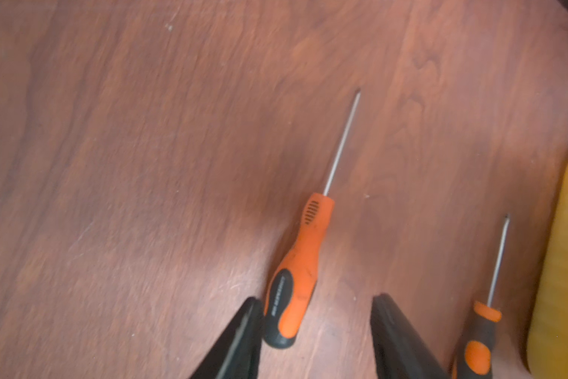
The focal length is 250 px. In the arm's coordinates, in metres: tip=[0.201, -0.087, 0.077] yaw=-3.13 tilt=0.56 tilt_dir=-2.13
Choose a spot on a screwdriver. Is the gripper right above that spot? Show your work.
Screwdriver: at (289, 295)
Where the gripper would land: (290, 253)
Offset right in the picture ≈ -0.002 m
Offset up in the picture ≈ -0.019 m
Picture right, in the arm's axes = (cos(yaw), sin(yaw)) = (cos(-3.13), sin(-3.13)) = (-1.000, -0.012)
Picture up, in the arm's axes = (-sin(yaw), cos(yaw)) = (0.012, -1.000)
Move = offset right · picture right + offset up · picture up = -0.002 · (-1.000, -0.012) + (-0.019) · (0.012, -1.000) = (0.002, 0.019) m
Target = tip + move = (0.201, -0.087) + (0.002, 0.019) = (0.203, -0.068) m
Length of the move = √(0.002² + 0.019²) = 0.019 m
Lined up (within 0.02 m)? 0.019 < 0.02, so yes
